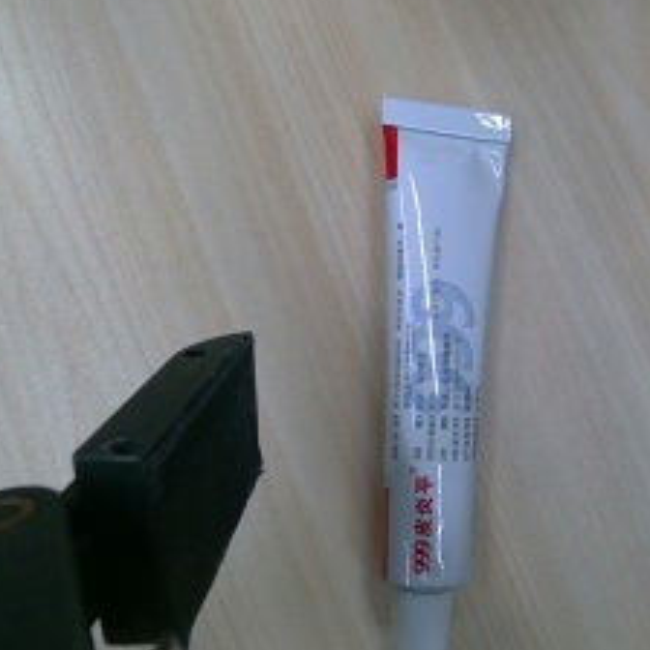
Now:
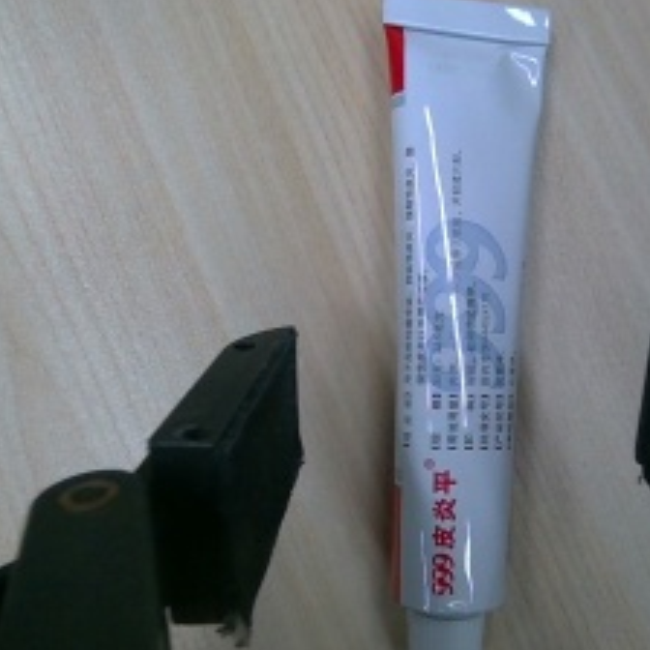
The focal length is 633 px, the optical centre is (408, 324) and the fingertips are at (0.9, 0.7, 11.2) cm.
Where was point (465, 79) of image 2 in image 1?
[445, 169]
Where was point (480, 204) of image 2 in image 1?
[455, 269]
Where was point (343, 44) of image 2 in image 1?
[347, 135]
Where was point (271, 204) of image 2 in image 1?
[287, 261]
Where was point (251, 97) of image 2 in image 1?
[272, 175]
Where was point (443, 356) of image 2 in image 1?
[425, 386]
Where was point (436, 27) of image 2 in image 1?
[423, 127]
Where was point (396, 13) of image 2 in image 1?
[392, 116]
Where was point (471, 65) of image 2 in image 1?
[450, 158]
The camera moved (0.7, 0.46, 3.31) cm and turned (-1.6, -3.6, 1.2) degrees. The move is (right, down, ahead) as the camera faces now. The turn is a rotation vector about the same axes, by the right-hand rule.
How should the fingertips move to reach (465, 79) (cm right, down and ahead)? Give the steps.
In image 1: (445, 169)
Lens distortion: small
Without the rotation = (445, 169) rotated by (1.6, 3.6, -1.2) degrees = (482, 148)
Parallax in y = 148 − 79 = 69 px
Pixels from centre = 148 − 324 = -176 px
Depth = (focal length × move down − pixels from centre × move ahead) ÷ parallax = (633 × 0.46 − (-176) × 3.31) ÷ 69 = (291.18 − (-582.56)) ÷ 69 = 873.74 ÷ 69 = 12.7 cm
Right of the camera = (x − centre x) × depth ÷ focal length = (465 − 408) × 12.7 ÷ 633 = 1.1 cm
Down from the camera = (y − centre y) × depth ÷ focal length = (79 − 324) × 12.7 ÷ 633 = -4.9 cm
From the fingertips = (right, down, depth) − fingertips = (1.1, -4.9, 12.7) − (0.9, 0.7, 11.2) = (0.2, -5.6, 1.5) cm
If I closed now, would that point be between the fingertips? no
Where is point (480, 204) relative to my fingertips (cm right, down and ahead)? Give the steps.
In image 1: (455, 269)
Lens distortion: small
Without the rotation = (455, 269) rotated by (1.6, 3.6, -1.2) degrees = (494, 249)
Parallax in y = 249 − 204 = 45 px
Pixels from centre = 249 − 324 = -75 px
Depth = (focal length × move down − pixels from centre × move ahead) ÷ parallax = (633 × 0.46 − (-75) × 3.31) ÷ 45 = (291.18 − (-248.25)) ÷ 45 = 539.43 ÷ 45 = 12.0 cm
Right of the camera = (x − centre x) × depth ÷ focal length = (480 − 408) × 12.0 ÷ 633 = 1.4 cm
Down from the camera = (y − centre y) × depth ÷ focal length = (204 − 324) × 12.0 ÷ 633 = -2.3 cm
From the fingertips = (right, down, depth) − fingertips = (1.4, -2.3, 12.0) − (0.9, 0.7, 11.2) = (0.5, -3.0, 0.8) cm
If I closed now, would that point be between the fingertips? no
